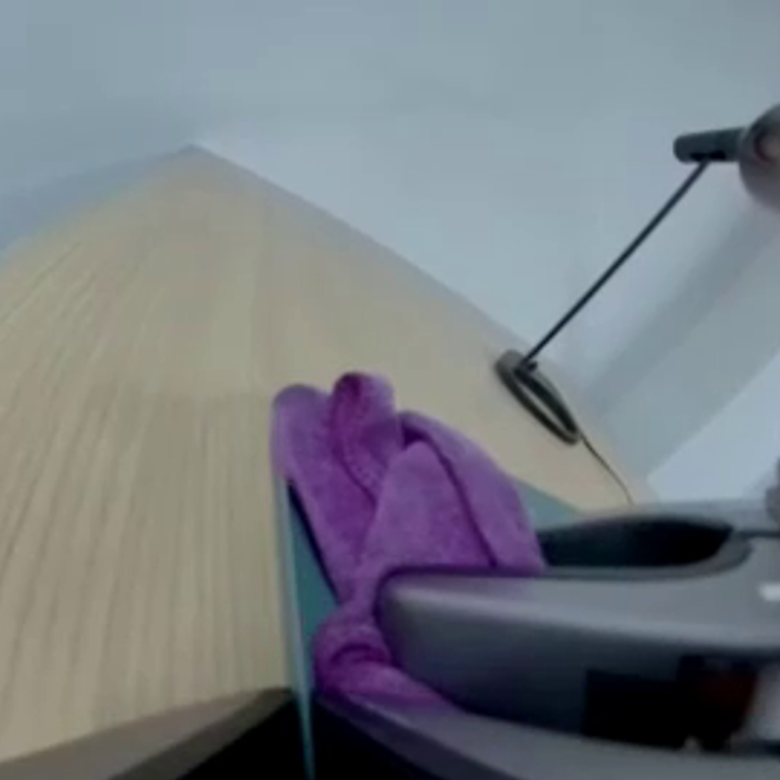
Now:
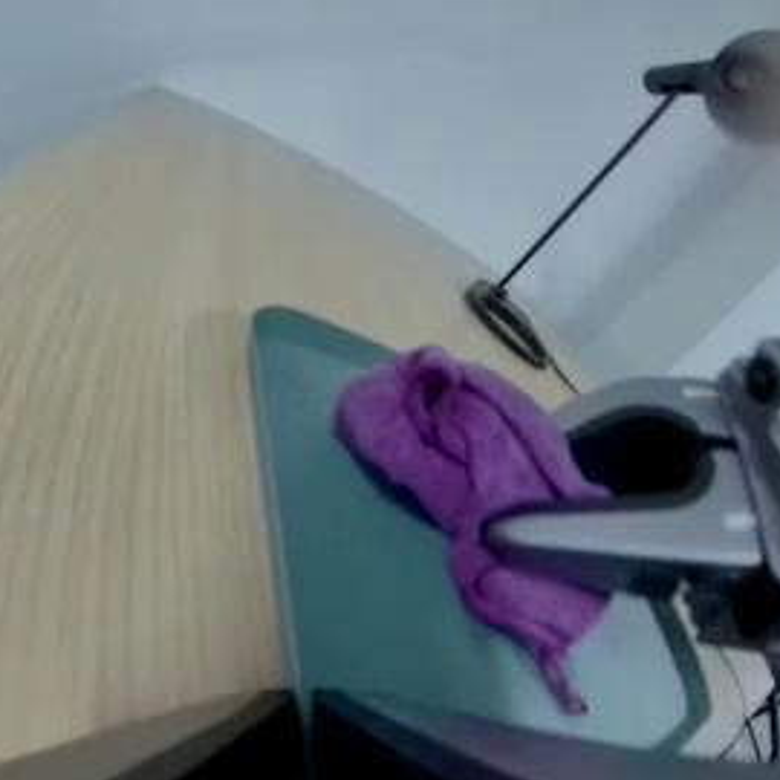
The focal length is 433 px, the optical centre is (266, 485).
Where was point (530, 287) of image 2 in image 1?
[558, 357]
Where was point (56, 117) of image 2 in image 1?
[93, 170]
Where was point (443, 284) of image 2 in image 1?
[473, 355]
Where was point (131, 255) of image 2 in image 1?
[167, 337]
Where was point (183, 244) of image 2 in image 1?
[221, 323]
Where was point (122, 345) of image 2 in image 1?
[157, 449]
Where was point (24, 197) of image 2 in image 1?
[56, 265]
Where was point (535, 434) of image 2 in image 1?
moved
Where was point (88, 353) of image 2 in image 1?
[119, 460]
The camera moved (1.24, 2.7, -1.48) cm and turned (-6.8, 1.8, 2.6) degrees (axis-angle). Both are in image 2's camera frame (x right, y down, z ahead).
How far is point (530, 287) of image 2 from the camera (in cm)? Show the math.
Same point in image 1: (558, 357)
Lens distortion: too large to triangulate
Depth by eye ≈ 91.6 cm
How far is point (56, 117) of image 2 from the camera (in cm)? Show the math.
Same point in image 1: (93, 170)
Lens distortion: too large to triangulate
Depth by eye ≈ 58.2 cm
